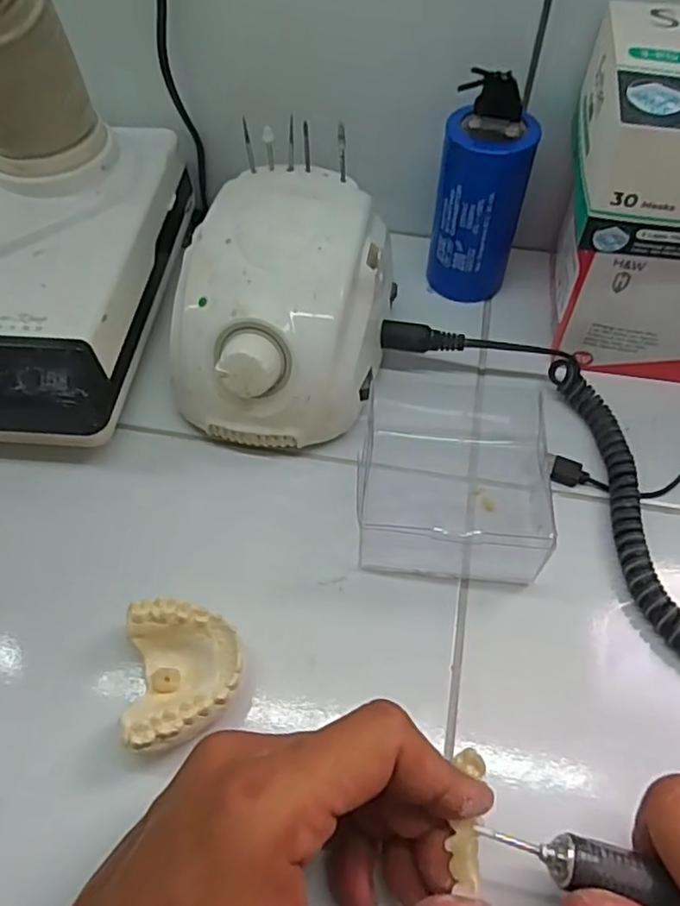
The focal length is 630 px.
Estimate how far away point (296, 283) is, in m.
0.298
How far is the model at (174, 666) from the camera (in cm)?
25.6
